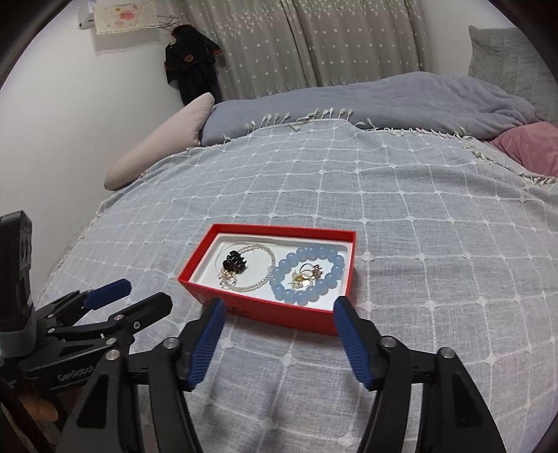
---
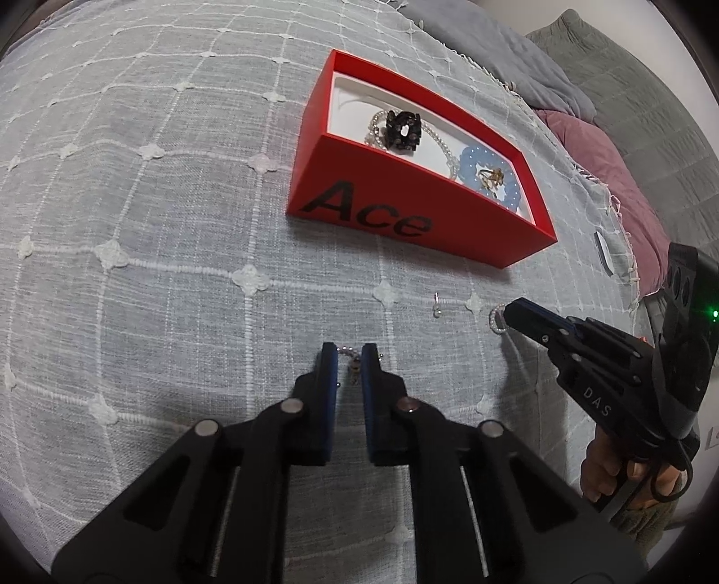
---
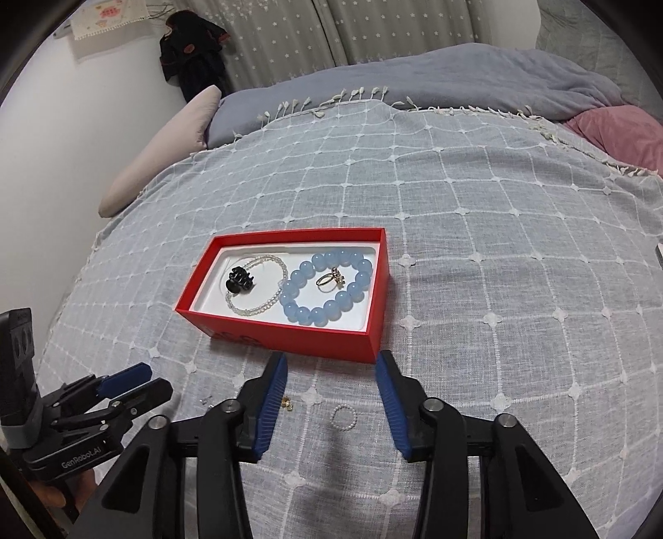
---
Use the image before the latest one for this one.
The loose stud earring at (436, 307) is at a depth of 16 centimeters.
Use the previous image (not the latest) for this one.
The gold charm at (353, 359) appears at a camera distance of 13 centimeters.
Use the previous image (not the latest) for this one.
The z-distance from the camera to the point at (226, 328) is 11 centimeters.
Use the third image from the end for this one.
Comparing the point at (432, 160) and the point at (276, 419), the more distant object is the point at (432, 160).
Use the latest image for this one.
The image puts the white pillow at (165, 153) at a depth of 65 centimeters.
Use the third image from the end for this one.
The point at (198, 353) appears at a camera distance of 7 centimeters.
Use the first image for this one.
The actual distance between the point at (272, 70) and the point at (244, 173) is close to 194 centimeters.
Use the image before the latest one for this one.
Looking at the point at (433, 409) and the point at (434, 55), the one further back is the point at (434, 55).
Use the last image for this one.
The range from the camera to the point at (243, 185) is 43 centimeters.
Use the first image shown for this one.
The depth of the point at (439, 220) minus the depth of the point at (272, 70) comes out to -137 centimeters.
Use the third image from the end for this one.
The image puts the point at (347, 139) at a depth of 51 centimeters.
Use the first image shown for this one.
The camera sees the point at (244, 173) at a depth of 49 centimeters.
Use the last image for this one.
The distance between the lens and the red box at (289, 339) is 19 centimeters.
